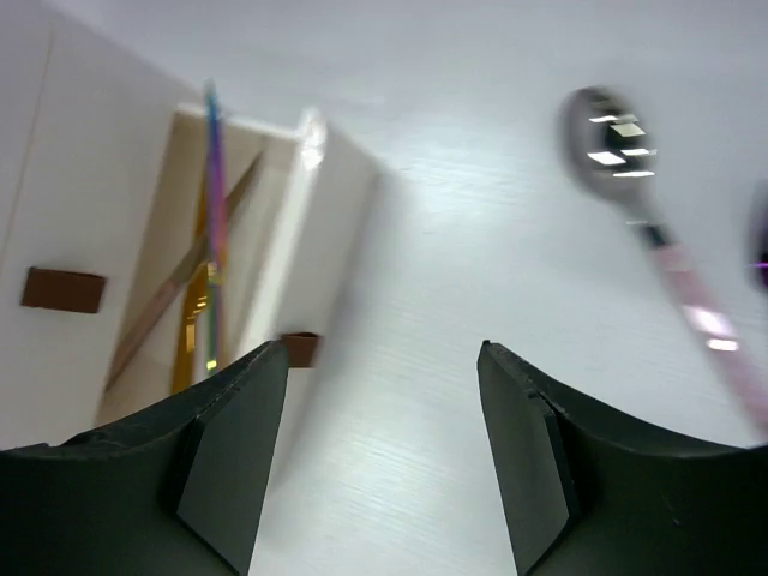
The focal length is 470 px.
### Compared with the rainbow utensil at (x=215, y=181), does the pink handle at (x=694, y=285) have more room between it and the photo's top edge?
Yes.

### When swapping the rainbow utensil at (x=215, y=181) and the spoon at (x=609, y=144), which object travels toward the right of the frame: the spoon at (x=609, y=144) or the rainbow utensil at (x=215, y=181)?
The rainbow utensil.

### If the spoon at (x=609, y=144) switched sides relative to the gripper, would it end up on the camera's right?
No.

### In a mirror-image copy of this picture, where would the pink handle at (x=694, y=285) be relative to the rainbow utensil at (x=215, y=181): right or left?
Left.

